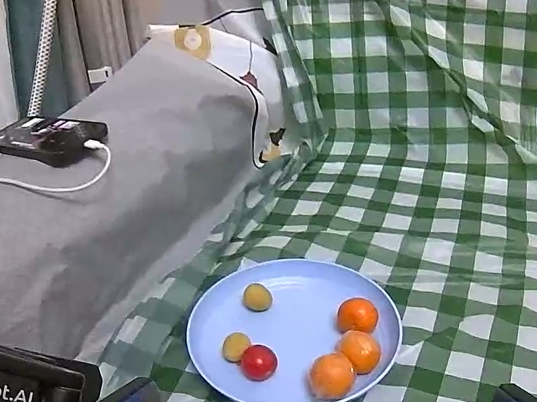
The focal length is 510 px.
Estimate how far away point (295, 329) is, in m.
0.487
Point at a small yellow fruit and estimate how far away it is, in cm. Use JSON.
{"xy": [256, 296], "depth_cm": 49.8}
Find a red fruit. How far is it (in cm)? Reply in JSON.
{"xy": [256, 360], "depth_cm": 43.0}
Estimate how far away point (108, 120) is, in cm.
52.2
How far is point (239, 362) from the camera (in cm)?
43.8
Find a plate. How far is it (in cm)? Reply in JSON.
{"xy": [298, 327], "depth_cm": 48.9}
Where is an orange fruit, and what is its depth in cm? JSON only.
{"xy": [358, 348], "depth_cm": 43.6}
